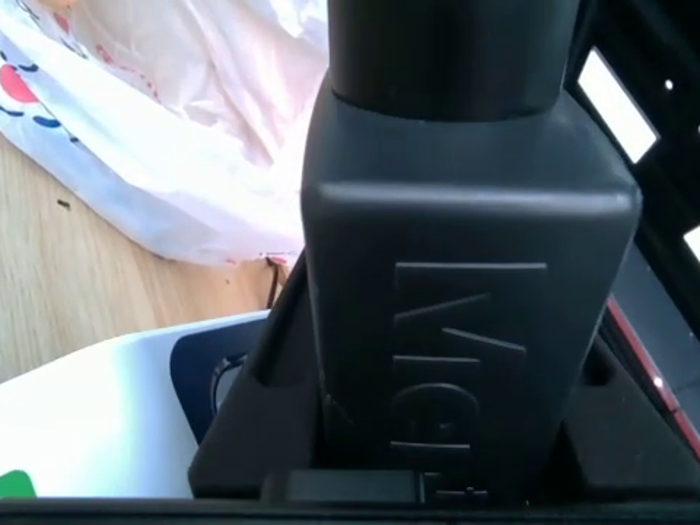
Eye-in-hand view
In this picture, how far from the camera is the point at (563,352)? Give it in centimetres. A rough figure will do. The point at (563,352) sits about 6 centimeters away.
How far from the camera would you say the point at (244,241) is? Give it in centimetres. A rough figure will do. Estimated at 24 centimeters.
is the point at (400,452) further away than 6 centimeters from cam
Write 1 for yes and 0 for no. 1
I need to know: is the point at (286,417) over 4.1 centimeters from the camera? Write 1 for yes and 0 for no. 1
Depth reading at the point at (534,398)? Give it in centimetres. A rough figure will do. 6 centimeters or so.
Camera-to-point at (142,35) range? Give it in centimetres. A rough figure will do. The depth is 37 centimeters.
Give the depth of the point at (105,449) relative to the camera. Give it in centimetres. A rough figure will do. About 9 centimeters.
